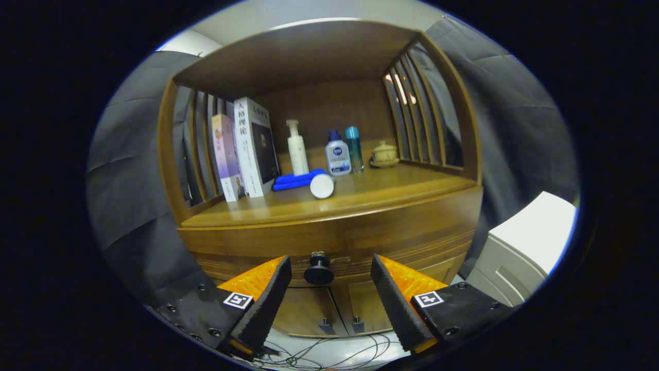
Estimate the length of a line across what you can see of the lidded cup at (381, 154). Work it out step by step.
Physical span ≈ 7.3 cm
Edges: (371, 154), (397, 154)
Span in the image = 397 − 371 = 26 px
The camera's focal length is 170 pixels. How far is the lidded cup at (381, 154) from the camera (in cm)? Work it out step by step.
Distance from the camera = focal length × physical span / span in the image = 170 × 7.3 / 26 = 47.7 cm
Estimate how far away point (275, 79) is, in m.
0.374
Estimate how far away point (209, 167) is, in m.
0.335
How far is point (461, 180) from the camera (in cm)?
22.8
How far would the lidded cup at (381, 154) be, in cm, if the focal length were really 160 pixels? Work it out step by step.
Distance from the camera = focal length × physical span / span in the image = 160 × 7.3 / 26 = 44.9 cm
